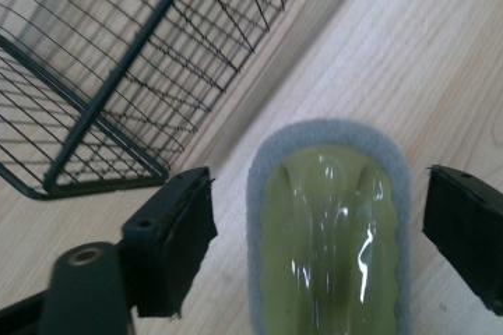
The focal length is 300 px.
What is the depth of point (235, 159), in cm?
17.2
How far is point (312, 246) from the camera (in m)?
0.12
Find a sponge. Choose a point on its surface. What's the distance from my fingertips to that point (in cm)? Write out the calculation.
Where the fingertips would meet: at (313, 187), depth: about 11.4 cm
Sponge: at (330, 198), depth: about 12.0 cm
Forward = object depth - fingertip depth = 12.0 - 11.4 = 0.6 cm
Right of the fingertips: about 0.7 cm
Down from the fingertips: about 0.5 cm
Distance = sqrt(forward^2 + right^2 + down^2) = sqrt(0.6^2 + 0.7^2 + 0.5^2) = 1.0 cm
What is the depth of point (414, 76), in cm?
15.6
